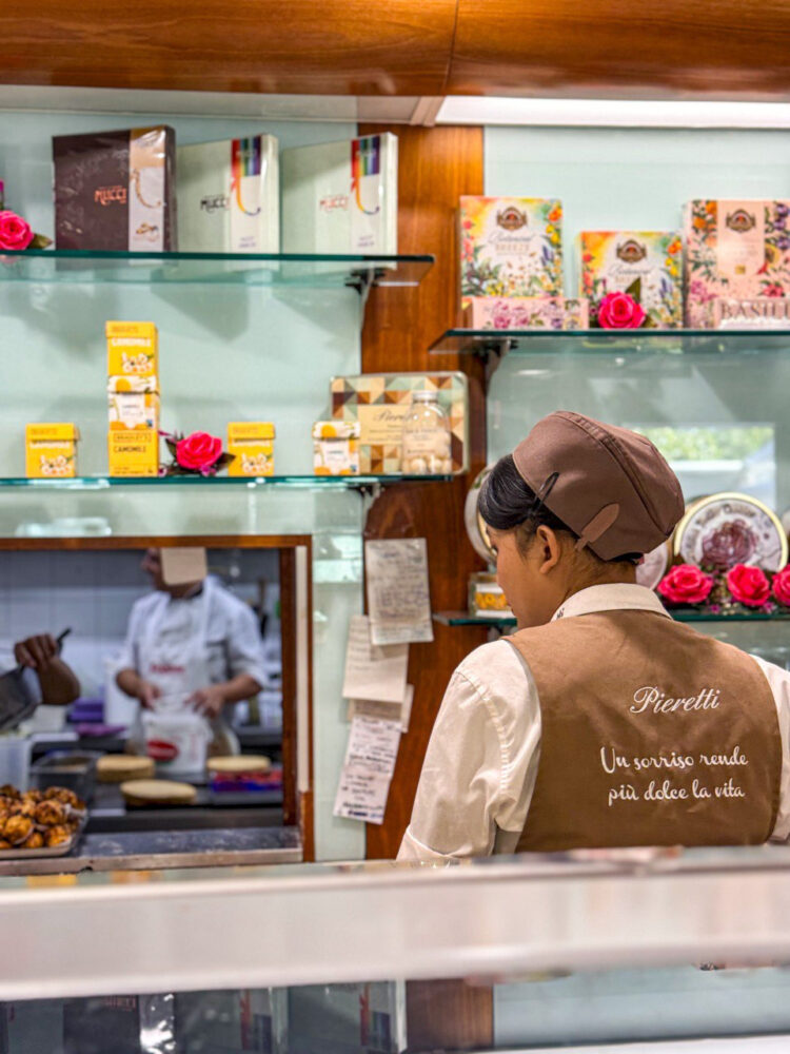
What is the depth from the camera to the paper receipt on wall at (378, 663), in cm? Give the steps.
Edge pixels: (365, 615), (365, 702)
True span parallel to the image plane ≈ 21.5 cm
Span in the image = 702 − 615 = 87 px
Focal length ≈ 1110 px
Depth = focal length × true span ÷ span in the image = 1110 × 21.5 ÷ 87 = 274.3 cm
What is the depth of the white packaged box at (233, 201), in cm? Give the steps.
Edge pixels: (227, 139), (227, 253)
True span parallel to the image plane ≈ 26.6 cm
Span in the image = 253 − 139 = 114 px
Depth = focal length × true span ÷ span in the image = 1110 × 26.6 ÷ 114 = 259.0 cm
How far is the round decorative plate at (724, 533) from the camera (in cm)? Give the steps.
Edge pixels: (672, 541), (787, 541)
True span parallel to the image plane ≈ 28.1 cm
Span in the image = 787 − 672 = 115 px
Depth = focal length × true span ÷ span in the image = 1110 × 28.1 ÷ 115 = 271.2 cm
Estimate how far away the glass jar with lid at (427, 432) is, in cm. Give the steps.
Edge pixels: (427, 389), (427, 475)
True span parallel to the image plane ≈ 19.8 cm
Span in the image = 475 − 389 = 86 px
Depth = focal length × true span ÷ span in the image = 1110 × 19.8 ÷ 86 = 255.6 cm
